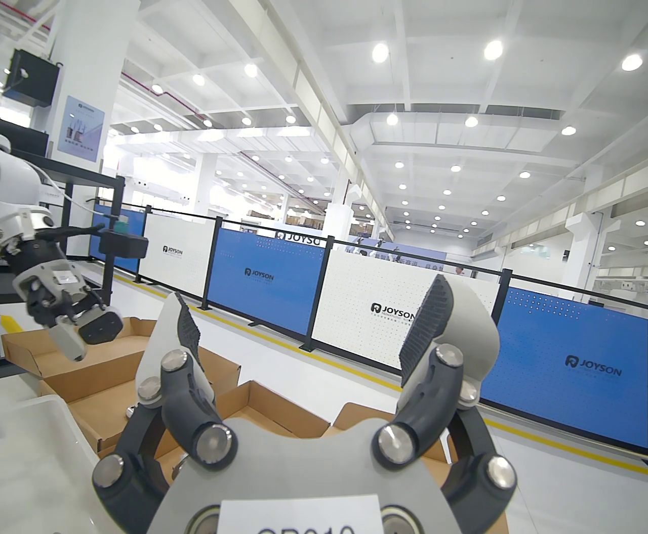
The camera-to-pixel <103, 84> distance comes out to 2.5 m.
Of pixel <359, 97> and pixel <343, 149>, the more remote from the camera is pixel <343, 149>.
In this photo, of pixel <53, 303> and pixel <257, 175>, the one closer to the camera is pixel <53, 303>.
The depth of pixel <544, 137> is 3.3 m.
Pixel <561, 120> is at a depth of 3.0 m.
